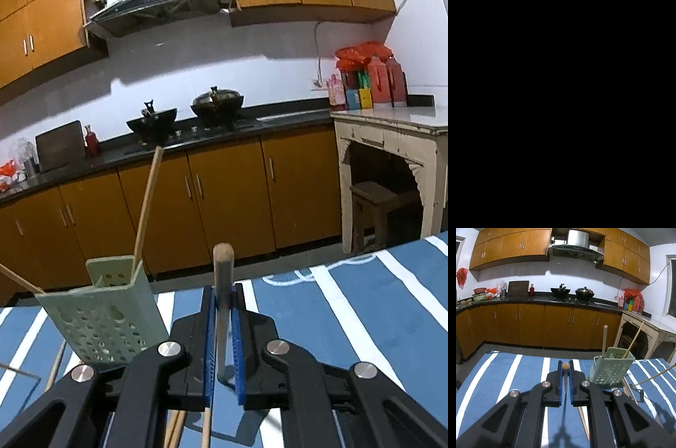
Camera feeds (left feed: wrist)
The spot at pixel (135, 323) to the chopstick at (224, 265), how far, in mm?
Approx. 223 millimeters.
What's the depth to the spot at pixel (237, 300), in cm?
Approx. 10.8 centimeters.
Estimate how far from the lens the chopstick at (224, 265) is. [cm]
Approx. 10.5 centimeters.
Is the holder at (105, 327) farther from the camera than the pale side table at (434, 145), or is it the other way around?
The pale side table.
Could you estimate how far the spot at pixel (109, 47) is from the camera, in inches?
Approx. 64.1 inches.
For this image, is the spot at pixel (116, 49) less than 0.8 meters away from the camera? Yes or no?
No.
